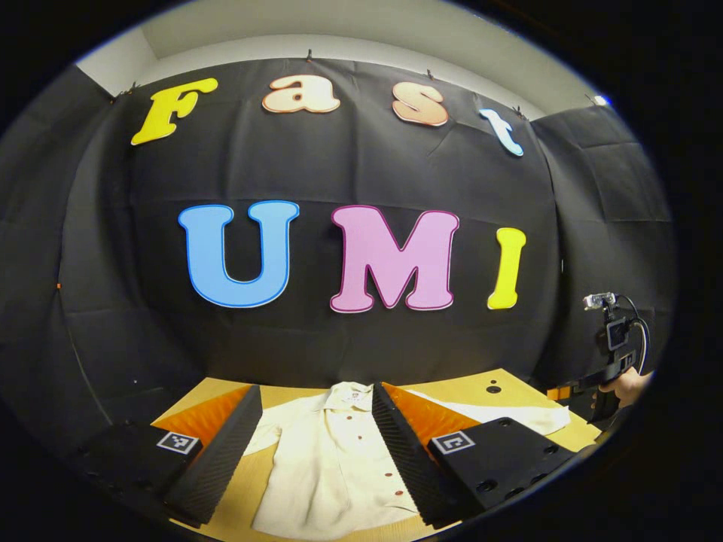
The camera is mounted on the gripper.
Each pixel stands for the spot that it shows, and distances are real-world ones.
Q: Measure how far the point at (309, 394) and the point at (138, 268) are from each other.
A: 0.714 metres.
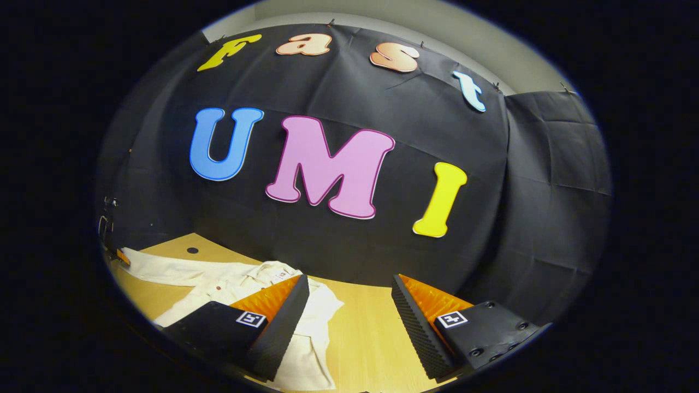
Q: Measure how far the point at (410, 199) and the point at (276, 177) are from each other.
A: 0.442 metres.
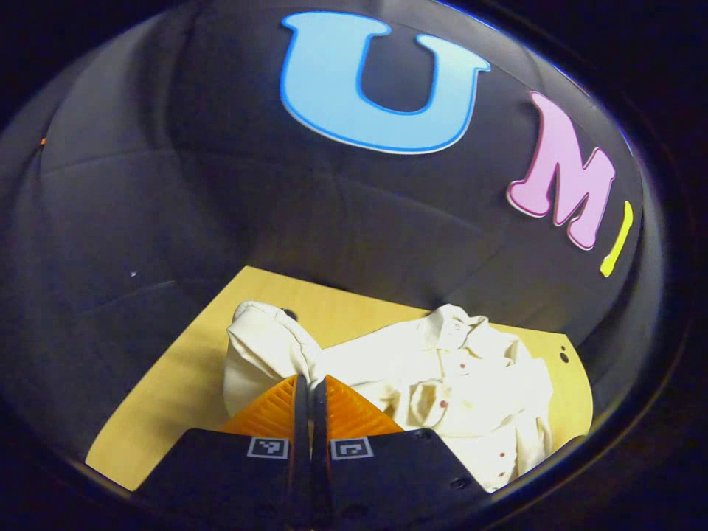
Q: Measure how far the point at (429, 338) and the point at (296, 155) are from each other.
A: 0.433 metres.
